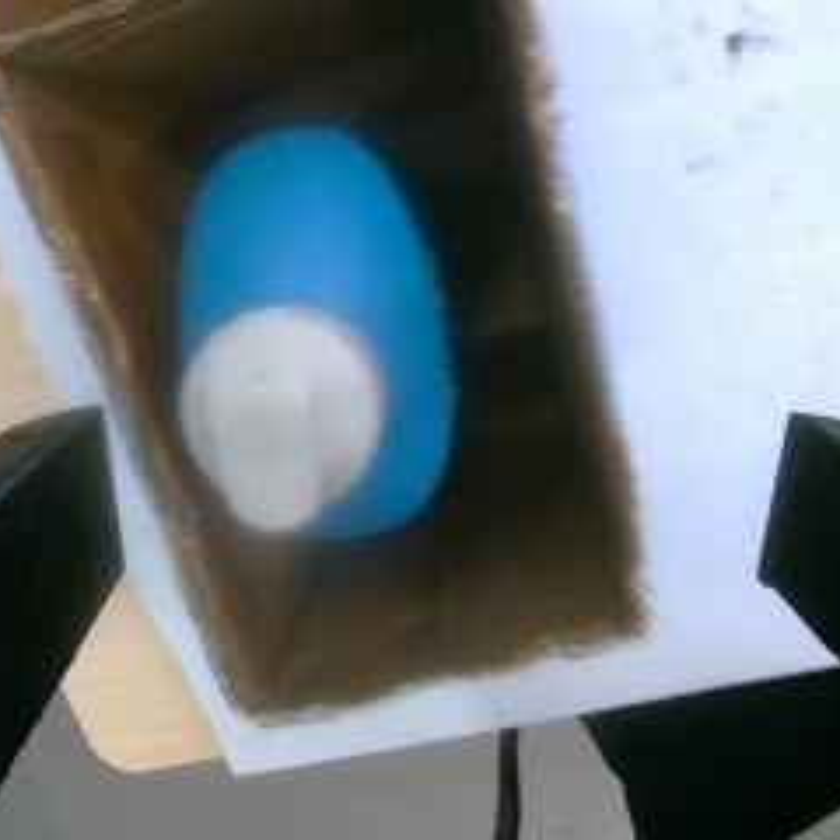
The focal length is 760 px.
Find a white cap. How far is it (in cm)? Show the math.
Pixel: (285, 390)
Edges: (223, 326), (345, 493)
Size in pixels = √((345 - 223)² + (493 - 326)²) = 207 px
Real size ≈ 3.2 cm
Depth = focal length × real size / size in pixels = 760 × 3.2 / 207 = 11.7 cm
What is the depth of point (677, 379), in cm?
29.6
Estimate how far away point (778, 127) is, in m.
0.27
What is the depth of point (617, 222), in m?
0.28
